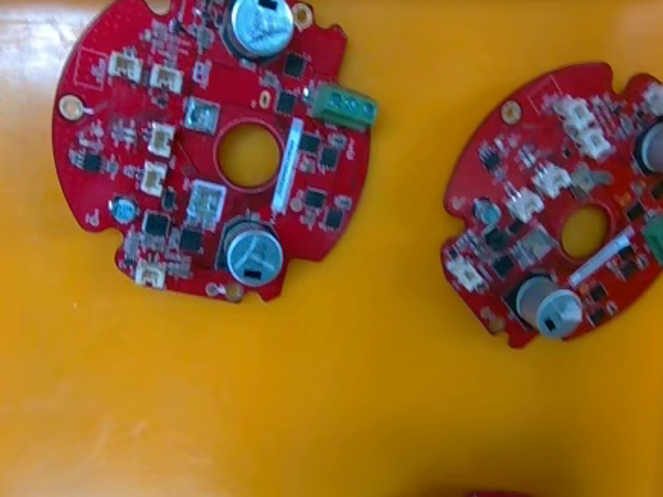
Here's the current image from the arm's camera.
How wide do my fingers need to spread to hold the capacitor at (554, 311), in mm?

15 mm

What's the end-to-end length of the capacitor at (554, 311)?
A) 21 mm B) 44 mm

A) 21 mm

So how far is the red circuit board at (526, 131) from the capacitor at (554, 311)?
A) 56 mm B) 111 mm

A) 56 mm

